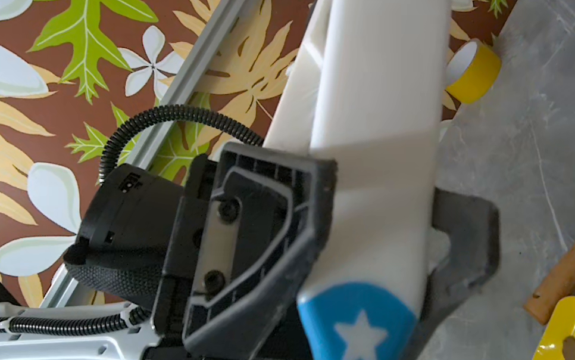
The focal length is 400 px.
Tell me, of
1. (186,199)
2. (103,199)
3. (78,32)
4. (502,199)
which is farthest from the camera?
(78,32)

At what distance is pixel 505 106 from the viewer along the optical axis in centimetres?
54.5

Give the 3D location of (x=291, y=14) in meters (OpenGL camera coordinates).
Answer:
(0.012, 0.253, -0.662)

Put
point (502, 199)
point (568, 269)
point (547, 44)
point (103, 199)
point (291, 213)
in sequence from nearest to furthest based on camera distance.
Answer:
1. point (291, 213)
2. point (103, 199)
3. point (568, 269)
4. point (502, 199)
5. point (547, 44)

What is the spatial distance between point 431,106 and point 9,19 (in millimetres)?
683

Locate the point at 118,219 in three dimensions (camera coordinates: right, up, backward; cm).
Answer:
(-8.3, -1.8, -21.5)

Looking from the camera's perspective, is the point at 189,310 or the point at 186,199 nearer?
the point at 189,310

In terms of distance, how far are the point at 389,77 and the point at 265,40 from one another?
0.591 m

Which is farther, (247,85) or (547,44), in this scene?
(247,85)

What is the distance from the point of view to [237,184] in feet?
0.451

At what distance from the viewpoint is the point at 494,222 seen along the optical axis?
0.086 metres

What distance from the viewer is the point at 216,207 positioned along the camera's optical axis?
0.142 m

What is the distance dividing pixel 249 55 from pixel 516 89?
411mm

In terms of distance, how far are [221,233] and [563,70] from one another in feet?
1.700

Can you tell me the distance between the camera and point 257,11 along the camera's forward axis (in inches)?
25.74

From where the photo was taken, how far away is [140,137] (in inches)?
24.57

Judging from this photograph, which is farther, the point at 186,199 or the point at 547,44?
the point at 547,44

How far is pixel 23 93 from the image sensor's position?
0.624 metres

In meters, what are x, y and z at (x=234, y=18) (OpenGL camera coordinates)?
(-0.076, 0.228, -0.627)

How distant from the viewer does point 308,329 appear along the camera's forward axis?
0.097m

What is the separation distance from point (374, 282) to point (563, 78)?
50.6cm

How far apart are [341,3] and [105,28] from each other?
1.997 ft

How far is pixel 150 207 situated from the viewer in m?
0.222
